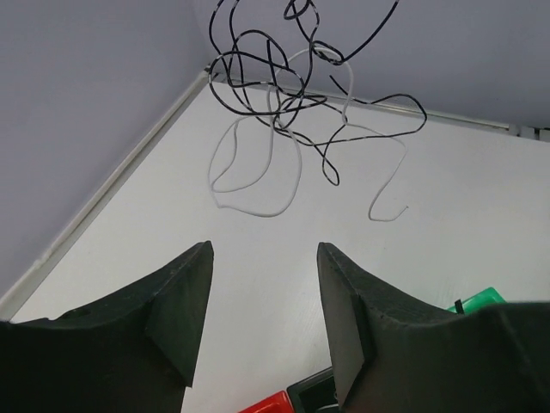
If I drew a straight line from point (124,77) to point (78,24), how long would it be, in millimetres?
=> about 110 millimetres
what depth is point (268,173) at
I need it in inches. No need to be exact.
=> about 23 inches
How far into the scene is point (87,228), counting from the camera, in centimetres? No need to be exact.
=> about 55 centimetres
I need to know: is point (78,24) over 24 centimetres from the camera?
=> yes
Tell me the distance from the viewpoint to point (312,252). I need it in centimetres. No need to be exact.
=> about 49 centimetres
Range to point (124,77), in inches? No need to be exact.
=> about 23 inches
